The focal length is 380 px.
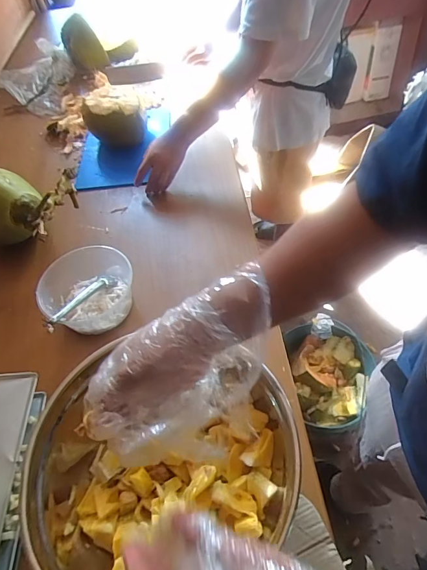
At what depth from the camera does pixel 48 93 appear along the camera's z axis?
4.289 feet

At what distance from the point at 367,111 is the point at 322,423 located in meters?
2.01

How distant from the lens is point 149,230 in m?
0.88

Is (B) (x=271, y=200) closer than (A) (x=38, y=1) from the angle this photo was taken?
Yes

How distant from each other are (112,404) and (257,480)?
0.768ft

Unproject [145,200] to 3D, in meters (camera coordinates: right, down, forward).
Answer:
(-0.169, -0.213, 0.952)

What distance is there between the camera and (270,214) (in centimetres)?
127.7

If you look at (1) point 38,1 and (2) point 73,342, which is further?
(1) point 38,1

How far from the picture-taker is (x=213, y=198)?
952mm

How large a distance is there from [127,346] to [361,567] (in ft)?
3.90

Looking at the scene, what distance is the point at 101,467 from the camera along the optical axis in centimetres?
52.9

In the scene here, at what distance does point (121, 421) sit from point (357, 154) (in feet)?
5.55

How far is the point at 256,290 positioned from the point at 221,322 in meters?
0.05

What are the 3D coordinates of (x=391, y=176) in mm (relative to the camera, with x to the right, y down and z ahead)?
(158, -97, 329)

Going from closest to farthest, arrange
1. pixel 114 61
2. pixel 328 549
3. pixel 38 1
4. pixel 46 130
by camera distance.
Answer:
pixel 328 549 < pixel 46 130 < pixel 114 61 < pixel 38 1

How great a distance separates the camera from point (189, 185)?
950 millimetres

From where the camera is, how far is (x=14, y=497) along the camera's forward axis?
569 millimetres

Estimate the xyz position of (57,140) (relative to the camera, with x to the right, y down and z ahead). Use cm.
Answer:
(-46.8, -43.7, 114.2)

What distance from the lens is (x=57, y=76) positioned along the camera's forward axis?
137.1cm

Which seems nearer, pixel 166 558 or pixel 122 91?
pixel 166 558

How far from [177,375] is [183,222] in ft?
1.90

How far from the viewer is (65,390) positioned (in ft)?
1.70

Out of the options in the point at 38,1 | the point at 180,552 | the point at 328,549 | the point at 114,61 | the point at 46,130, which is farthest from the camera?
the point at 38,1
